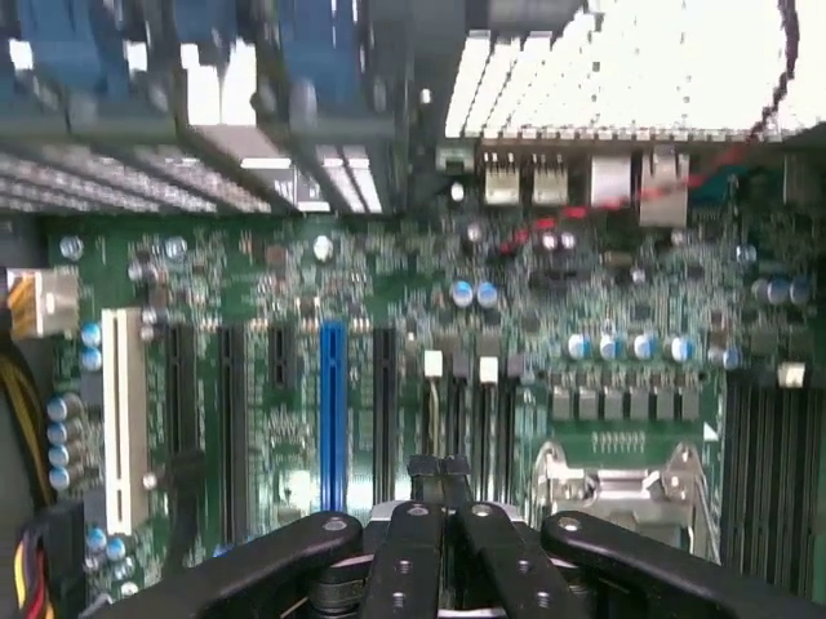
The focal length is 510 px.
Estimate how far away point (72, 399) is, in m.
0.204
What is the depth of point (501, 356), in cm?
19.9
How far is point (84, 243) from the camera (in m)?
0.204
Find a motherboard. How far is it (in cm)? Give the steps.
Position in the image: (279, 357)
Opposite edges: (49, 409), (808, 363)
Span in the image = √((808 - 49)² + (409 - 363)²) = 760 px
Physical span ≈ 30.6 cm
Distance from the camera = focal length · physical span / span in the image = 510 · 30.6 / 760 = 20.5 cm
